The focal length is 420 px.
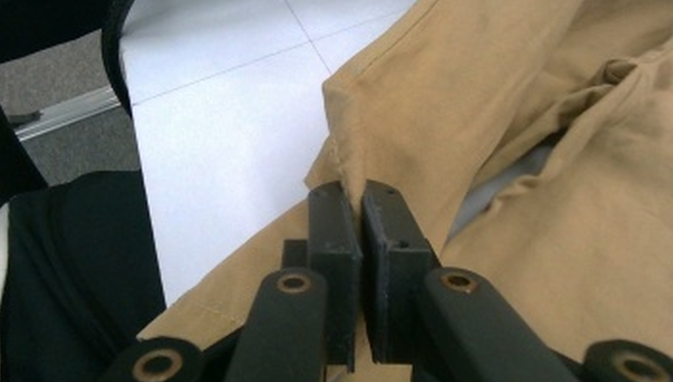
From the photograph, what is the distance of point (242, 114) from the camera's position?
0.215 m

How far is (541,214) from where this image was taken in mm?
179

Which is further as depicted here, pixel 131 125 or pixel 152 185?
pixel 131 125

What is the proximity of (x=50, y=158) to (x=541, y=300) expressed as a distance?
119.9cm

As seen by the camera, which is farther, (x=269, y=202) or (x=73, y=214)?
(x=73, y=214)

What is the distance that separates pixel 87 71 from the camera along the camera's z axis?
1187mm

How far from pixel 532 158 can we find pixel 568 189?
21mm

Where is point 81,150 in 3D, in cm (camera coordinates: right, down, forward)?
(-65.8, -10.4, 103.2)

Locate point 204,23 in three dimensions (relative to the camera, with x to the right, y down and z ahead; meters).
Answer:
(-0.083, -0.105, 0.257)

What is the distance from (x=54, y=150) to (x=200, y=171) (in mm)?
1078

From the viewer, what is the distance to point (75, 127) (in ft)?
3.517

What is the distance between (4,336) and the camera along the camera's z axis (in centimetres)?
23.8

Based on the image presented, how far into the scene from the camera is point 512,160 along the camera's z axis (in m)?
0.194

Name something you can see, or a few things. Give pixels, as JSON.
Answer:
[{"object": "cloth", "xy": [499, 77]}]

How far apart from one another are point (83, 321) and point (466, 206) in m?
0.234

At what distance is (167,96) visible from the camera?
226mm

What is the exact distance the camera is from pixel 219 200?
0.618ft

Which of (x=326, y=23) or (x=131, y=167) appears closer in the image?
(x=326, y=23)
